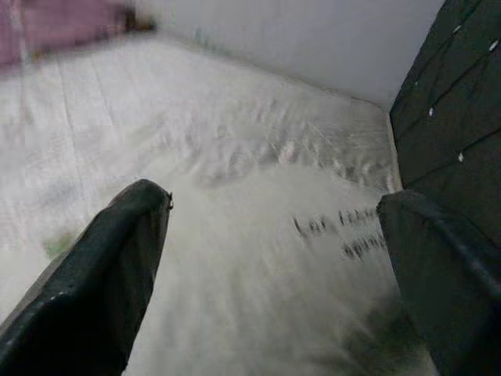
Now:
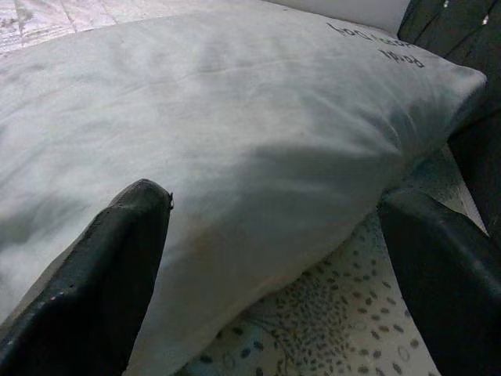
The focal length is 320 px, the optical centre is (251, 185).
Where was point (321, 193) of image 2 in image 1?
out of view
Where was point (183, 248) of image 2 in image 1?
out of view
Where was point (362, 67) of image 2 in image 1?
[320, 289]
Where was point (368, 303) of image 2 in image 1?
out of view
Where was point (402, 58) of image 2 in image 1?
[367, 245]
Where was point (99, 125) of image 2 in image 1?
out of view
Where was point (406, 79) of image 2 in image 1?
[366, 280]
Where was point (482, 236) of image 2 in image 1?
on the gripper
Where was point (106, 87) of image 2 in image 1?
out of view
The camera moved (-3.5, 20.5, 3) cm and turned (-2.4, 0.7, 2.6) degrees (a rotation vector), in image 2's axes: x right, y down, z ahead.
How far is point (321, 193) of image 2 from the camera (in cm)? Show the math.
In image 1: out of view, so can't triangulate
Estimated depth ≈ 21.0 cm
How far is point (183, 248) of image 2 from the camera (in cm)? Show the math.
In image 1: out of view, so can't triangulate
Estimated depth ≈ 13.5 cm
